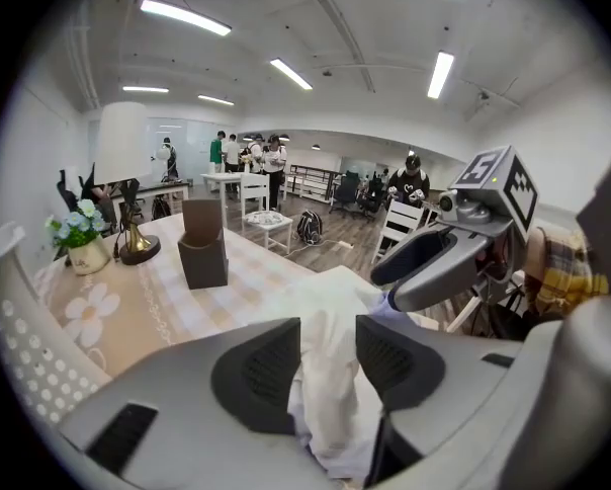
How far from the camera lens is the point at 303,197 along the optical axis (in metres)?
4.532

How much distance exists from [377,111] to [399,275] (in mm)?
4463

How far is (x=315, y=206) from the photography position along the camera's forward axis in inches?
153.52

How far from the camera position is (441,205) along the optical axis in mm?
138

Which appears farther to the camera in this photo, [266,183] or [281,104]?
[281,104]

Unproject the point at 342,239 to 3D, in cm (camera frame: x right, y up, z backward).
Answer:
(57.8, 8.8, -232.2)

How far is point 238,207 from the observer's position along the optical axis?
3.030 m

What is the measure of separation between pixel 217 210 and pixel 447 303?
2113 millimetres

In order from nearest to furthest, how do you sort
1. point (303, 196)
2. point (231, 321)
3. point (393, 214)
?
point (231, 321), point (393, 214), point (303, 196)

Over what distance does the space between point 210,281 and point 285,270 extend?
0.556ft

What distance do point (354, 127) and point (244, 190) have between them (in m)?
3.537

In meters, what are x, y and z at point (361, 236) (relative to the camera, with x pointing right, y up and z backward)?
(0.984, 0.151, -2.542)

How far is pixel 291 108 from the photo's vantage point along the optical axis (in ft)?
11.823

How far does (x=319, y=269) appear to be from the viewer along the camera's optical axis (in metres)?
1.585

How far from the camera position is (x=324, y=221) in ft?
9.597

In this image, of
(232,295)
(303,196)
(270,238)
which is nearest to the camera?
(232,295)

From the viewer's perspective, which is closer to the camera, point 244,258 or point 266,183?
point 244,258

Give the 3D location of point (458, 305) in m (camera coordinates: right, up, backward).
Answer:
(1.737, -0.719, -1.171)

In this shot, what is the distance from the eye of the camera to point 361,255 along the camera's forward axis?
1947mm

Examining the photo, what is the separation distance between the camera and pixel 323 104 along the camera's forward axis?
10.510 feet

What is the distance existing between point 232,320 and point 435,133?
4618mm

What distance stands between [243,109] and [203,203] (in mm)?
6534

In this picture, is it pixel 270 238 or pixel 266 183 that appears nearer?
pixel 266 183
